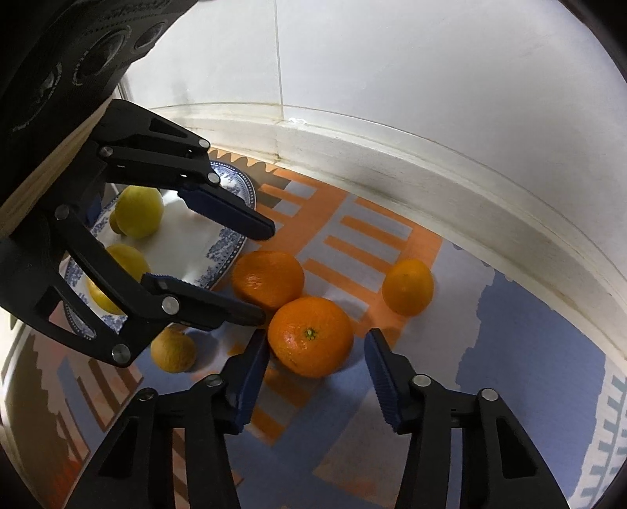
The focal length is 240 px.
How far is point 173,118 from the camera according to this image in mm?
298

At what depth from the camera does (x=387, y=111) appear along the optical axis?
161 millimetres

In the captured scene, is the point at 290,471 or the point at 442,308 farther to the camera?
the point at 442,308

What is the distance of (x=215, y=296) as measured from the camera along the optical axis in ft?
0.31

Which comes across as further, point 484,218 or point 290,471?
point 484,218

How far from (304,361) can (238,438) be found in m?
0.06

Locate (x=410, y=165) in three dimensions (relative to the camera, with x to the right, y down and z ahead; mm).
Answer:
(75, -85, 173)

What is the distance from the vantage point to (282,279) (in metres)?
0.12

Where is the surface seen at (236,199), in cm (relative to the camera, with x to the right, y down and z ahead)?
(-4.4, -3.9, 12.3)

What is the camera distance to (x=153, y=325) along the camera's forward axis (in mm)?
74

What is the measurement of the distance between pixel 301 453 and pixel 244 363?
5.9cm

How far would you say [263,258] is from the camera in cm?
12.4

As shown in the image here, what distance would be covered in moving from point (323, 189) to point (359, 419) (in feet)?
0.58

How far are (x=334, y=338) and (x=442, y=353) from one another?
73mm

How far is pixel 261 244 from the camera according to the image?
0.566 feet

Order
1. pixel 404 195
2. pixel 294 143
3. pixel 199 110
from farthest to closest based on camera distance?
pixel 199 110, pixel 294 143, pixel 404 195

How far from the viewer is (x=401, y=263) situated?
5.39 inches

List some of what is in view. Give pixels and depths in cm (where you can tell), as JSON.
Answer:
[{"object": "white wall ledge", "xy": [431, 172], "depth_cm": 16.6}, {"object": "small brownish-yellow fruit", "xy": [173, 349], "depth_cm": 10.6}, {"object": "blue-and-white plate", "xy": [239, 239]}]
